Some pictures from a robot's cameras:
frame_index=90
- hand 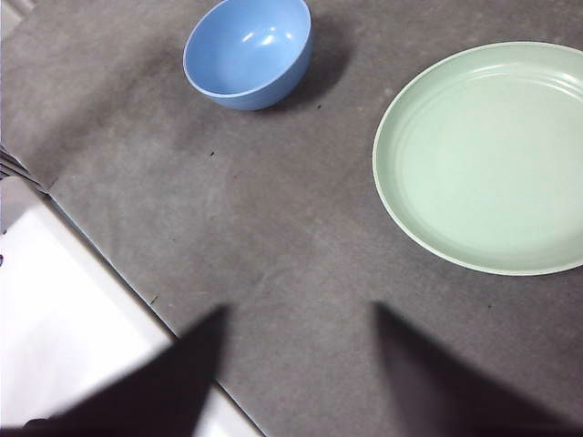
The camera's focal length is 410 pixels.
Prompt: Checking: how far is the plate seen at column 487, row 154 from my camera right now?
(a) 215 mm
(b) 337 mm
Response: (b) 337 mm

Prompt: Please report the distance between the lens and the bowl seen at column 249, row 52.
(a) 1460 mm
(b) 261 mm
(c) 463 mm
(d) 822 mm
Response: (c) 463 mm

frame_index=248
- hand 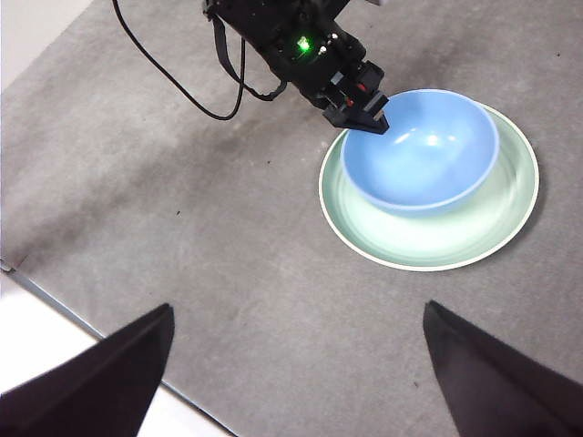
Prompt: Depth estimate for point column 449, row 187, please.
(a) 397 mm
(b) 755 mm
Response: (a) 397 mm

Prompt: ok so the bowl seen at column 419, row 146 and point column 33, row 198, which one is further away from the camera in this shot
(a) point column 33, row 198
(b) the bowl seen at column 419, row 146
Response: (a) point column 33, row 198

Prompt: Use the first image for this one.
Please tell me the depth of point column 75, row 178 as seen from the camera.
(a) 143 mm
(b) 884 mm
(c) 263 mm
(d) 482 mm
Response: (d) 482 mm

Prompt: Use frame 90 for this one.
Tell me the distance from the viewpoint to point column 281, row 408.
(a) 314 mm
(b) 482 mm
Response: (a) 314 mm

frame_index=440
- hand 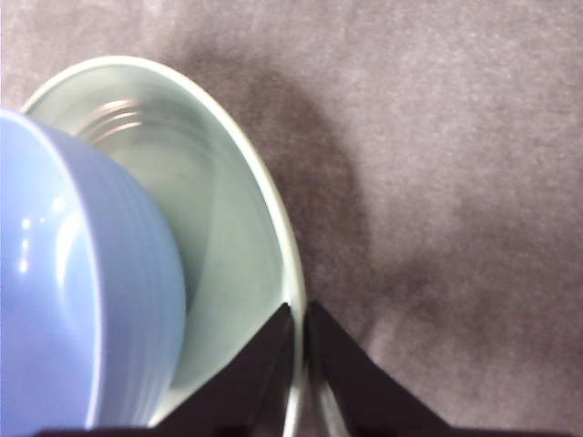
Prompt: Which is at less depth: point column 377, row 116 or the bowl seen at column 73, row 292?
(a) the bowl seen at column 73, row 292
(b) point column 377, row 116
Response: (b) point column 377, row 116

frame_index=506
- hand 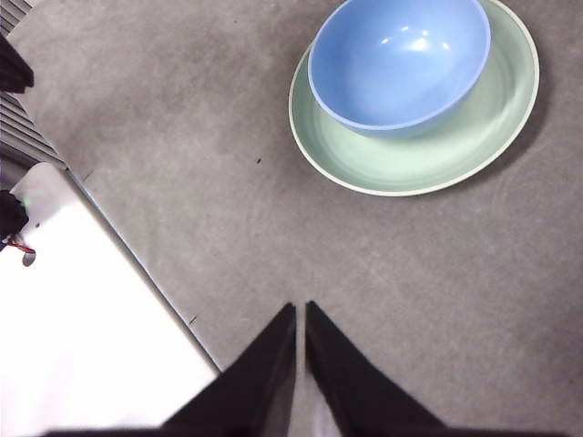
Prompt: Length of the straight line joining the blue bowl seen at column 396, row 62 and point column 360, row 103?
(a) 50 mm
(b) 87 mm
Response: (a) 50 mm

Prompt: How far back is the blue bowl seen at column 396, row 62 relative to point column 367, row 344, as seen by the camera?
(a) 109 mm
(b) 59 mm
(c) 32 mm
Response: (b) 59 mm

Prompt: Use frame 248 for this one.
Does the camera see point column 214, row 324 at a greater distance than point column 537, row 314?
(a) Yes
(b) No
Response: (a) Yes

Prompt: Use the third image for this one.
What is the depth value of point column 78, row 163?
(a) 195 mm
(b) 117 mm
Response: (b) 117 mm

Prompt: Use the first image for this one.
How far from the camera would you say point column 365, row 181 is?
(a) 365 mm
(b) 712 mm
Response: (a) 365 mm

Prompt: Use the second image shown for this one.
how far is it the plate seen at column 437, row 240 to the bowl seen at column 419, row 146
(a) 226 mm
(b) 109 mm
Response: (b) 109 mm

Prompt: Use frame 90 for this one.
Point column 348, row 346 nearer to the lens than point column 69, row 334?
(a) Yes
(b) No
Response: (a) Yes

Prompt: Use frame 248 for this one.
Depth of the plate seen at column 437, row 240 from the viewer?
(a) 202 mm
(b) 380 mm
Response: (b) 380 mm

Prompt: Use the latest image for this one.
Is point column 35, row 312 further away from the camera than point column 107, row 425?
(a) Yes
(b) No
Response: (a) Yes

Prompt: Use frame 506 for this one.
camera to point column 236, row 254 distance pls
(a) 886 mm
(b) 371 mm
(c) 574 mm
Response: (b) 371 mm

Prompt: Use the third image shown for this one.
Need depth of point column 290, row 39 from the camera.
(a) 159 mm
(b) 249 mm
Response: (a) 159 mm

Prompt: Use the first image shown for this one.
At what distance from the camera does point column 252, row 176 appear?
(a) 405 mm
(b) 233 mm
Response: (a) 405 mm

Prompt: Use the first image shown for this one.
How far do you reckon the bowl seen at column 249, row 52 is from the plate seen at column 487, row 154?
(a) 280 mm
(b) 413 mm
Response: (a) 280 mm

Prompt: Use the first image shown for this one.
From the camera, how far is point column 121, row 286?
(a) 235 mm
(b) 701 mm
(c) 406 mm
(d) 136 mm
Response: (c) 406 mm

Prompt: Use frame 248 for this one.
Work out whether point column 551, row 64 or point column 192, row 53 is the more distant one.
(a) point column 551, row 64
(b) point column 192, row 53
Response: (b) point column 192, row 53

